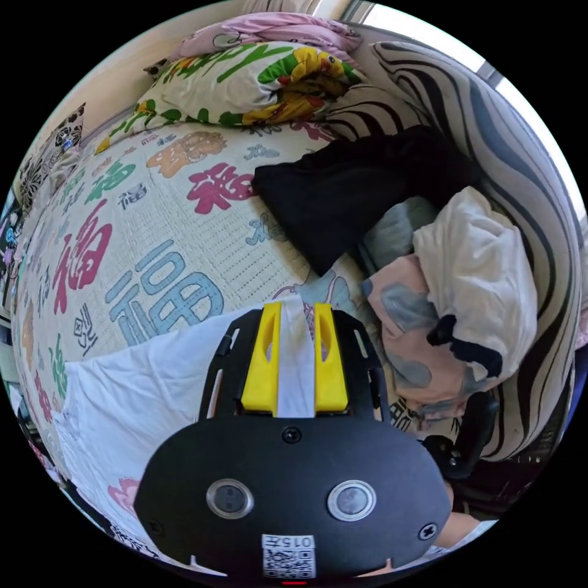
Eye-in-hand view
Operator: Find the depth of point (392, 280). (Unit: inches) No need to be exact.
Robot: approximately 8 in
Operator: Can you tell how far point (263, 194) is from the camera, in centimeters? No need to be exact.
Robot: approximately 23 cm
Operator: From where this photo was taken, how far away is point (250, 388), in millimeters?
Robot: approximately 66 mm
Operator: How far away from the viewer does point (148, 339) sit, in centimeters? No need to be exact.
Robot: approximately 16 cm
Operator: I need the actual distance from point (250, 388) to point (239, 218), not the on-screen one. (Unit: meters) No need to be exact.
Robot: approximately 0.23 m
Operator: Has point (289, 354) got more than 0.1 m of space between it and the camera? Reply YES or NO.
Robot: YES
